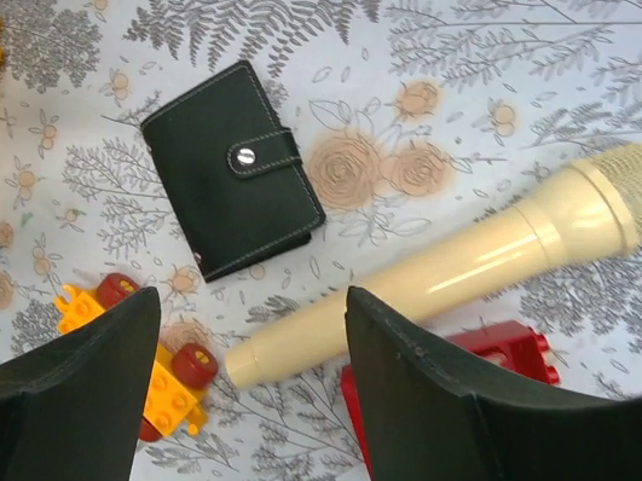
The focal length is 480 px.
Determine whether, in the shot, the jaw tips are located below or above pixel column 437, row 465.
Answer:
Above.
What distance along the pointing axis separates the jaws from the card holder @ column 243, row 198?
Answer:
0.11 metres.
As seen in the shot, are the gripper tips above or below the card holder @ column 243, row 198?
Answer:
Below.
